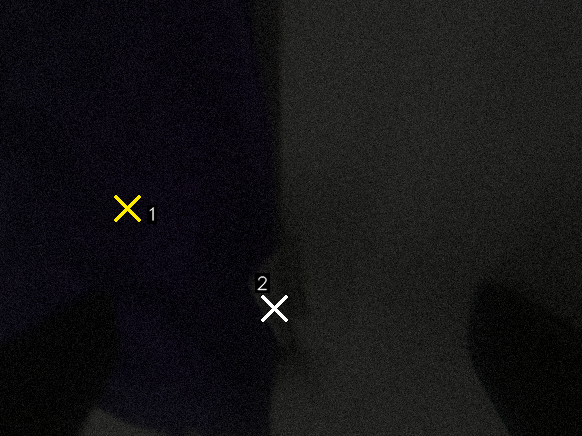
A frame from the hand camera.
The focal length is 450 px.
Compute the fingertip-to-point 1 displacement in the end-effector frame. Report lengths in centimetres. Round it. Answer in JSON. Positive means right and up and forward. {"right_cm": -5, "up_cm": 2, "forward_cm": 3}
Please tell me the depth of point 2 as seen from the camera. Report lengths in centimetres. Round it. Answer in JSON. {"value_cm": 12}
